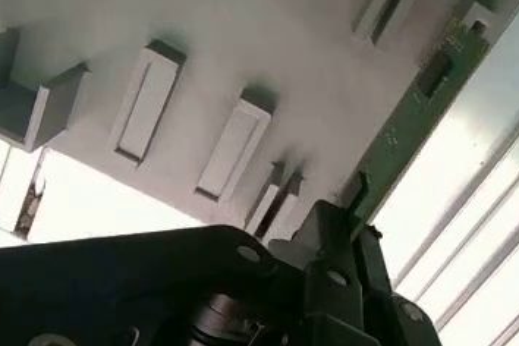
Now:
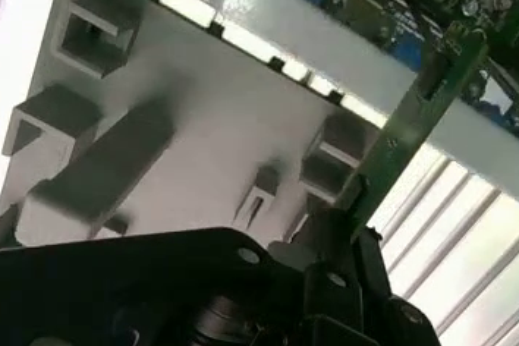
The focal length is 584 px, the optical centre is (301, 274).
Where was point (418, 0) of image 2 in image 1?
out of view
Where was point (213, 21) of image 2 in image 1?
out of view
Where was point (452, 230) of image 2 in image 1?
out of view
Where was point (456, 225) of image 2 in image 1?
out of view
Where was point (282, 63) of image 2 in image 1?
out of view
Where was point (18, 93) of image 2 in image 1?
out of view
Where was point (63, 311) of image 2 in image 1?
on the gripper
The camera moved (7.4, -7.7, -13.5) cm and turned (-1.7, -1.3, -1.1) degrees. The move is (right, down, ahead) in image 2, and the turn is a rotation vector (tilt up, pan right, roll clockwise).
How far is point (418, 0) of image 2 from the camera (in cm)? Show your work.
Match in image 1: out of view, so can't triangulate
Depth ≈ 30.1 cm
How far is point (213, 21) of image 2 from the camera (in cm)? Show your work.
Match in image 1: out of view, so can't triangulate
Depth ≈ 33.3 cm
